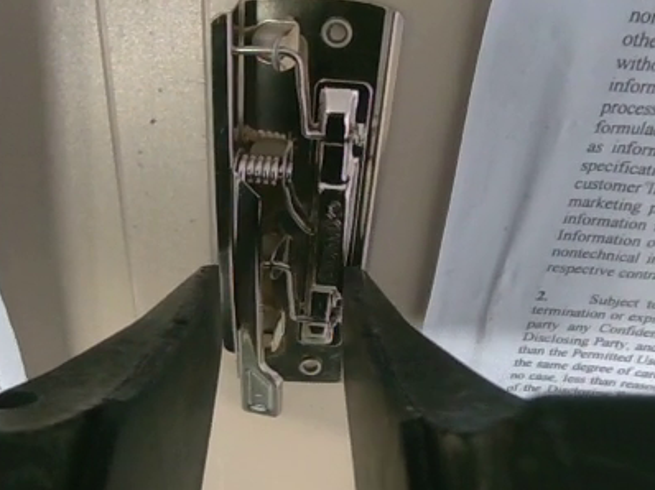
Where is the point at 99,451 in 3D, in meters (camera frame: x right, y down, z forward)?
(-0.021, 0.019, 0.061)

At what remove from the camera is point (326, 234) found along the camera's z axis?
0.459 feet

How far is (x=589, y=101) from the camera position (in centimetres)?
12.3

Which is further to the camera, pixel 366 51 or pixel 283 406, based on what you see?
pixel 283 406

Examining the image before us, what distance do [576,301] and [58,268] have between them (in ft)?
0.40

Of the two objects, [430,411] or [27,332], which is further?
[27,332]

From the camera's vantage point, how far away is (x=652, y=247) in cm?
14.1

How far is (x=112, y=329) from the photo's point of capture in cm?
16.7

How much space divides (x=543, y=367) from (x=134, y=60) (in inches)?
4.72

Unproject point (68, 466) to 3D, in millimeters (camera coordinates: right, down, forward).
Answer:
(-21, 18, 53)

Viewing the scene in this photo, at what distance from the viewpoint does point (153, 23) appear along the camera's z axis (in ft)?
0.39

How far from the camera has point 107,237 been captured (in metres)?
0.15

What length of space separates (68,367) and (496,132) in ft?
0.29

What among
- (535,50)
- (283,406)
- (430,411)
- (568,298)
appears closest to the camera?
(430,411)

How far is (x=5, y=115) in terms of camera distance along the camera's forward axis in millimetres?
132

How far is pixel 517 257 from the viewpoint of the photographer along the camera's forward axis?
14.5 cm

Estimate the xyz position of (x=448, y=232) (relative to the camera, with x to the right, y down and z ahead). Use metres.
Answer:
(0.026, -0.003, 0.142)

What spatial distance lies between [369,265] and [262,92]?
0.05 m

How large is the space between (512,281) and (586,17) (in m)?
0.06

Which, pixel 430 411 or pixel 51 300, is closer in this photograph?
pixel 430 411

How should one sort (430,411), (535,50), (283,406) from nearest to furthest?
(430,411) < (535,50) < (283,406)

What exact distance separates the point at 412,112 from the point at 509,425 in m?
0.10

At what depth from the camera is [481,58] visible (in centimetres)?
11.9
